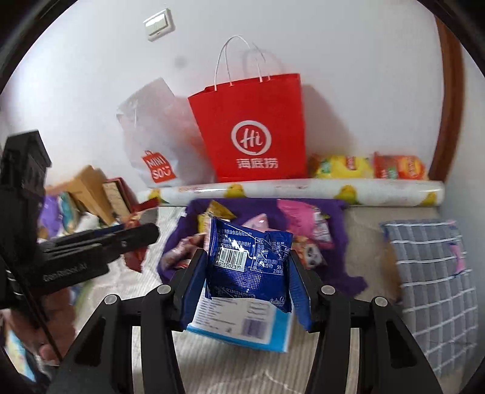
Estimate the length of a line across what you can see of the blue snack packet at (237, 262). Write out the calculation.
Physical size ≈ 4.7 cm
Endpoints: (208, 257), (287, 271)
Apparent size = √((287 − 208)² + (271 − 257)²) = 80 px
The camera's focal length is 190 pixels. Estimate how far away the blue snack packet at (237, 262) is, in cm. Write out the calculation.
Distance = focal length × physical size / apparent size = 190 × 4.7 / 80 = 11.2 cm
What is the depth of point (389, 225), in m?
0.28
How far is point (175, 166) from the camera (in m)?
0.43
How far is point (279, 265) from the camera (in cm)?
10.0
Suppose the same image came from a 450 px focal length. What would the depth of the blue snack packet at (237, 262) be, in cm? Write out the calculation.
Distance = focal length × physical size / apparent size = 450 × 4.7 / 80 = 26.4 cm
